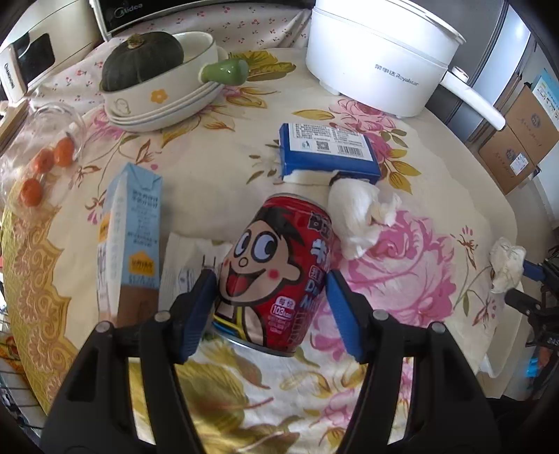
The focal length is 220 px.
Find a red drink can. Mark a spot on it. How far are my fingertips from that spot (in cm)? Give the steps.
Where the fingertips would meet: at (269, 275), depth ≈ 13.1 cm
Red drink can: at (275, 269), depth ≈ 10.2 cm
Forward = object depth − fingertip depth = 10.2 − 13.1 = -2.9 cm
Right of the fingertips ≈ 0.3 cm
Down from the fingertips ≈ -1.1 cm
Total distance = √(forward² + right² + down²) = √((-2.9)² + 0.3² + (-1.1)²) = 3.1 cm
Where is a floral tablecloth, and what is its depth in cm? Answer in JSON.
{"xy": [217, 188], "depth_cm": 18.4}
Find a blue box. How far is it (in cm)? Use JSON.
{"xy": [328, 153], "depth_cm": 17.5}
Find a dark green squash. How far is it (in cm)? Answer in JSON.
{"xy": [143, 59], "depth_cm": 14.1}
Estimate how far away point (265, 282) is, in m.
0.099
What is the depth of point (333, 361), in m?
0.130
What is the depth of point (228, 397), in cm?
11.4
